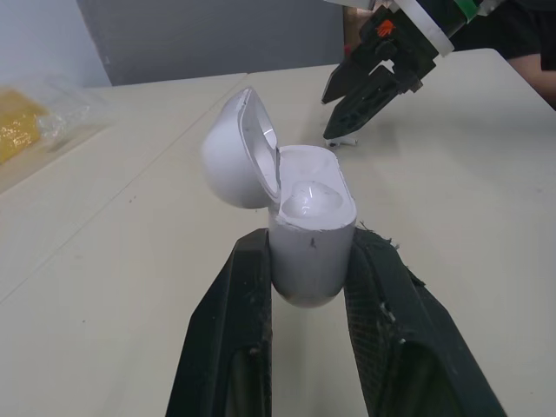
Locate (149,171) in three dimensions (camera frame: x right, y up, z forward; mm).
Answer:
(-137, 40, 361)

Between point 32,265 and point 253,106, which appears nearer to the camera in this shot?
point 253,106

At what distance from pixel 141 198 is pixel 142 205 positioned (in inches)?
0.56

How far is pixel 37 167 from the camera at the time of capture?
0.428 meters

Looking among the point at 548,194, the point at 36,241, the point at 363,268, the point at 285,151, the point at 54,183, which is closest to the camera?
the point at 363,268

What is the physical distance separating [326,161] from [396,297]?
0.048m

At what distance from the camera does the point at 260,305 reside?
0.064 m

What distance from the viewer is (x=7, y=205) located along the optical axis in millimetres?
361

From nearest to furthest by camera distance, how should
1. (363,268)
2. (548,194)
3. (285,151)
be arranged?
(363,268) < (285,151) < (548,194)

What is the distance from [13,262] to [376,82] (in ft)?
1.045

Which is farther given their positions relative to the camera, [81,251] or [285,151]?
[81,251]

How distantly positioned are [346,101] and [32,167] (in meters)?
0.402

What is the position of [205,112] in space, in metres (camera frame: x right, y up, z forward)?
(-0.105, 0.140, 0.490)

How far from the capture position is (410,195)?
244mm

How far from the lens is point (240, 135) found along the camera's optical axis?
7.5 cm

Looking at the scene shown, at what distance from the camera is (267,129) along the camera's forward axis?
102 mm

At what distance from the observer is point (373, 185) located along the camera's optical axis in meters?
0.259

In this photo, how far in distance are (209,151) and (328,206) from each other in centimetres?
3.0

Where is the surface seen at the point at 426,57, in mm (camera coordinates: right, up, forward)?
(107, 109, 243)

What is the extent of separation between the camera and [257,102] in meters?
0.101

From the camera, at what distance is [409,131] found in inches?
12.55

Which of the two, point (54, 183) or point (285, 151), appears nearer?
point (285, 151)

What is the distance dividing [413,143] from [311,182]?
244mm
